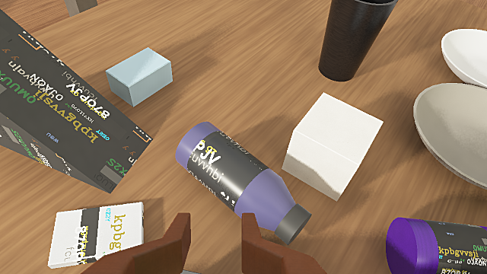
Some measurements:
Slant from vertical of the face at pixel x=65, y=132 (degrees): 53
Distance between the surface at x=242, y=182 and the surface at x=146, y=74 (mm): 166
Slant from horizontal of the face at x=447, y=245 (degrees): 9
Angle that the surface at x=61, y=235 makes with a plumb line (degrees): 90
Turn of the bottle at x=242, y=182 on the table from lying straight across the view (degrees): 42
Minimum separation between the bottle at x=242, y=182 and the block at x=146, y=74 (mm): 94
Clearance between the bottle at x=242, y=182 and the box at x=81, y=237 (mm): 44
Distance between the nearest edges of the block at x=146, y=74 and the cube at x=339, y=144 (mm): 162
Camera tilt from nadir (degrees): 40
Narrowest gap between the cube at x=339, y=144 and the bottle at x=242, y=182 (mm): 26
